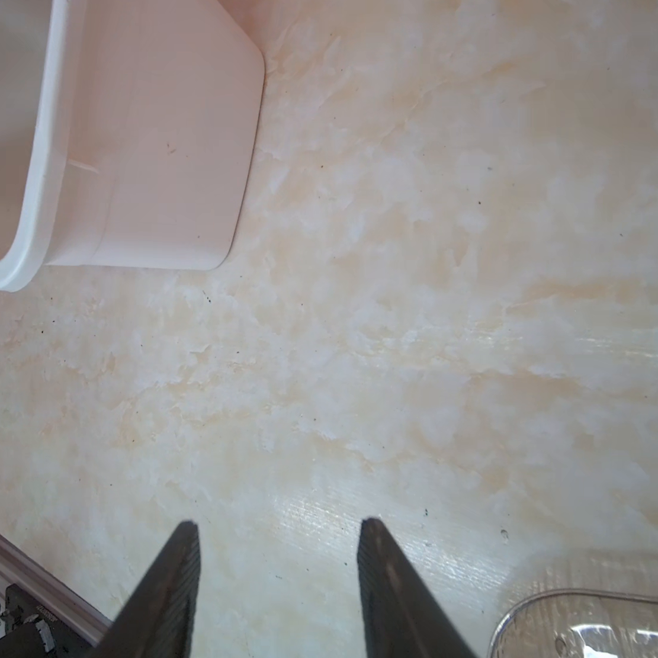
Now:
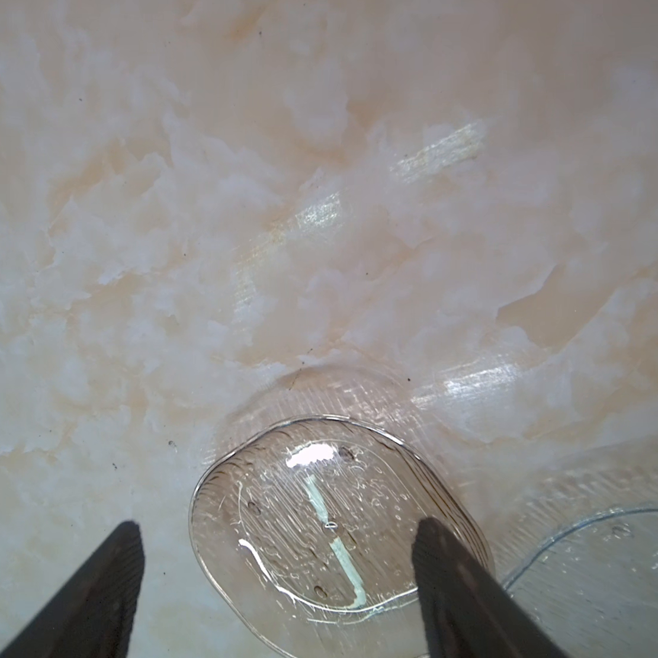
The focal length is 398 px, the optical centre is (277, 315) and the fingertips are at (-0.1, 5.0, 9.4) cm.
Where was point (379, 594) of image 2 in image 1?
out of view
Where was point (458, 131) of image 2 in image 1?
out of view
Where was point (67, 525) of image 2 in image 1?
[337, 525]
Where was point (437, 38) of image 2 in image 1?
out of view
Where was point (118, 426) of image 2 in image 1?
[456, 484]
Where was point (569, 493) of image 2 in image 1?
out of view
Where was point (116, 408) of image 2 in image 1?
[466, 470]
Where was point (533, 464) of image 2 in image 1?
out of view
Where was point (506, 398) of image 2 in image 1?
out of view
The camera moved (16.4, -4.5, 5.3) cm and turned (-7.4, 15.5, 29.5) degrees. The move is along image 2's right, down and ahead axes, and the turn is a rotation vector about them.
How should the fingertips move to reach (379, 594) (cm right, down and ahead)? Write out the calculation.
Same point in image 1: out of view, so can't triangulate
Estimated depth ~ 22.9 cm
Right of the camera ~ 5.9 cm
Down from the camera ~ 15.1 cm
From the fingertips = (right, down, depth) - fingertips = (5.9, 15.1, 22.9) - (-0.1, 5.0, 9.4) = (6.0, 10.1, 13.5) cm
Between the fingers? no
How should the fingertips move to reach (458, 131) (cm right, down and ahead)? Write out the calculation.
Same point in image 1: out of view, so can't triangulate
Estimated depth ~ 15.4 cm
Right of the camera ~ 7.0 cm
Down from the camera ~ -6.6 cm
From the fingertips = (right, down, depth) - fingertips = (7.0, -6.6, 15.4) - (-0.1, 5.0, 9.4) = (7.1, -11.6, 6.0) cm
Between the fingers? no
